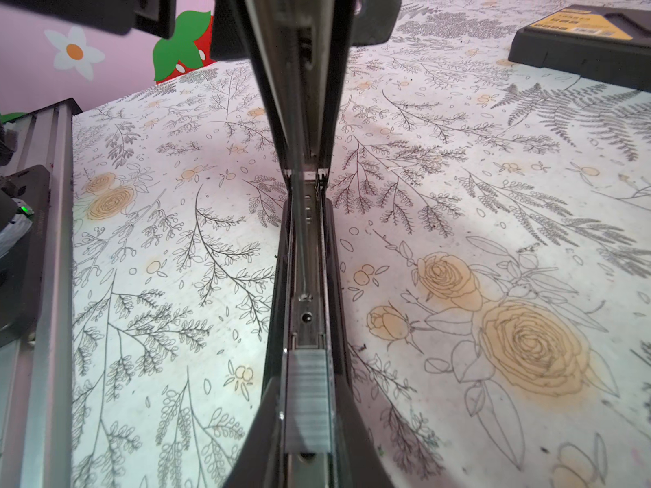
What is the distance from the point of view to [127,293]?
6.25 inches

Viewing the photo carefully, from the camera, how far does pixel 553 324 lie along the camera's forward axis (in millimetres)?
125

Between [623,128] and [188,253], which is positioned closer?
[188,253]

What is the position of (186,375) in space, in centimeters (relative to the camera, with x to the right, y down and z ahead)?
(-6.5, 5.8, 12.6)

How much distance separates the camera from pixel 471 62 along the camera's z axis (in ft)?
0.990

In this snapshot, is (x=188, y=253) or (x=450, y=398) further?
(x=188, y=253)

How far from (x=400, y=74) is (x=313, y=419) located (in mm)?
330

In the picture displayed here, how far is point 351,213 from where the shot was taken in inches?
7.07

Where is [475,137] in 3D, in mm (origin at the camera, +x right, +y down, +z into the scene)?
(113, -77, 216)

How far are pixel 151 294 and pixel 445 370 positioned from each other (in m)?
0.158

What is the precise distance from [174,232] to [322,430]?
0.545ft

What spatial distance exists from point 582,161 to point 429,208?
0.106 m

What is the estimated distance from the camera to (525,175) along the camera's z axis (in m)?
0.184

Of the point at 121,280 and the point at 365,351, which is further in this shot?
the point at 121,280

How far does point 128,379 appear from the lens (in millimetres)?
127

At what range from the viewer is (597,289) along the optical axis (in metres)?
0.133

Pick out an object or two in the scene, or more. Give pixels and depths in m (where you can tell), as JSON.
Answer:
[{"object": "flowery table", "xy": [472, 190], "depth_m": 0.181}, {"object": "stapler", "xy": [305, 261]}]

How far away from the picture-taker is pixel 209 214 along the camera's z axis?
0.194 m
